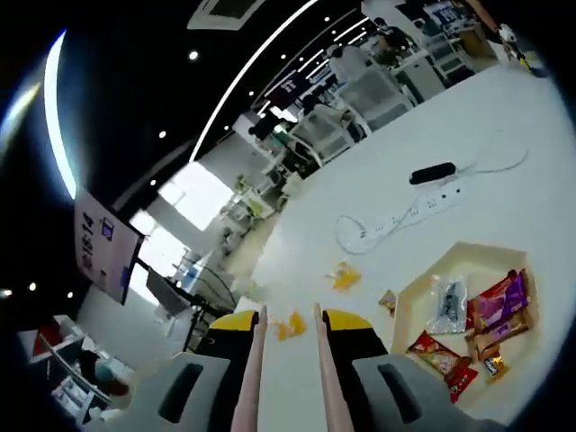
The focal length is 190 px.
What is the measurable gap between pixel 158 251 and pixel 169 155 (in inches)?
90.10

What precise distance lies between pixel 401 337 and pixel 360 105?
5.192 ft

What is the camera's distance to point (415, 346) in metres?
0.157

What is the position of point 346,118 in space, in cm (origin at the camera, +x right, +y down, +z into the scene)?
(56.4, -108.1, 170.6)

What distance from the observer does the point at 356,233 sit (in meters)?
0.428

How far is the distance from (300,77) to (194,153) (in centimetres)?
391.5

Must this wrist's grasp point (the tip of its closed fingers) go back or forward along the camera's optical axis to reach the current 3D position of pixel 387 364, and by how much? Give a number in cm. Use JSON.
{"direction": "back", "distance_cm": 7.8}

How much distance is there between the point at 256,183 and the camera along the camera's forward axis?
3757 millimetres

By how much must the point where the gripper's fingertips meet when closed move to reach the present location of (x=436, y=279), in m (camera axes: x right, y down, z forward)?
(0.184, 0.022, 0.067)

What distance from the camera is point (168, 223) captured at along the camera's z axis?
161.95 inches

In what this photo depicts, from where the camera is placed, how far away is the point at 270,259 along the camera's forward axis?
2.307 feet

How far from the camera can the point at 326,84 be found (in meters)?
4.783

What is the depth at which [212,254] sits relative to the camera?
2162mm

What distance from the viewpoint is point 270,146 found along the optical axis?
4.267m

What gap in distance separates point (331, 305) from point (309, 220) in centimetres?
38.1

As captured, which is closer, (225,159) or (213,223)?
(213,223)

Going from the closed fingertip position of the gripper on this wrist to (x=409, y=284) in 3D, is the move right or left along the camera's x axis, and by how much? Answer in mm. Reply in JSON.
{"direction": "right", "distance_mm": 147}

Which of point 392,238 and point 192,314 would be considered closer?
point 392,238

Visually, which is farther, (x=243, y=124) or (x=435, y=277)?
(x=243, y=124)

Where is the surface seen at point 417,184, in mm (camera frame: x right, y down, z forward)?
(276, -85, 348)

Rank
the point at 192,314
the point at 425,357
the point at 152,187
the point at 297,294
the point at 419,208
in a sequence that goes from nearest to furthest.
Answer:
the point at 425,357 → the point at 419,208 → the point at 297,294 → the point at 192,314 → the point at 152,187

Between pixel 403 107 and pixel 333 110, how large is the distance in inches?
25.99

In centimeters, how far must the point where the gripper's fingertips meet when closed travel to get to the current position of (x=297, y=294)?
33.8

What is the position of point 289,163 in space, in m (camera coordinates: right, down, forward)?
(-0.049, -1.289, 4.004)

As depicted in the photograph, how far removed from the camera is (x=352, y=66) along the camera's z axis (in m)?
1.349

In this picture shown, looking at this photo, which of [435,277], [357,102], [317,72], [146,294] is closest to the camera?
[435,277]

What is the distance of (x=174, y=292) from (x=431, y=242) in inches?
31.78
